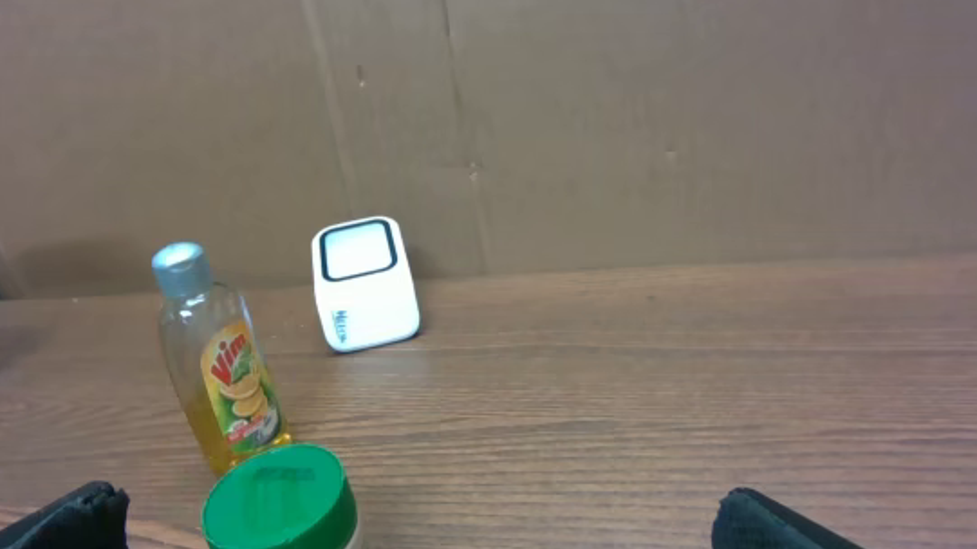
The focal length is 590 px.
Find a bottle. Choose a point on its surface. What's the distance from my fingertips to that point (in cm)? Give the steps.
Where the fingertips would meet: pixel (434, 515), depth: about 9.5 cm
Bottle: pixel (214, 358), depth: about 36.8 cm
Ahead = object depth - fingertip depth = 36.8 - 9.5 = 27.3 cm
Right of the fingertips: about -13.9 cm
Down from the fingertips: about 0.2 cm
Distance = sqrt(ahead^2 + right^2 + down^2) = sqrt(27.3^2 + (-13.9)^2 + 0.2^2) = 30.6 cm
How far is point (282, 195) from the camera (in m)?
0.690
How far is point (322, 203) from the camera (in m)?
0.677
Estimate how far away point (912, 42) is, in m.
0.454
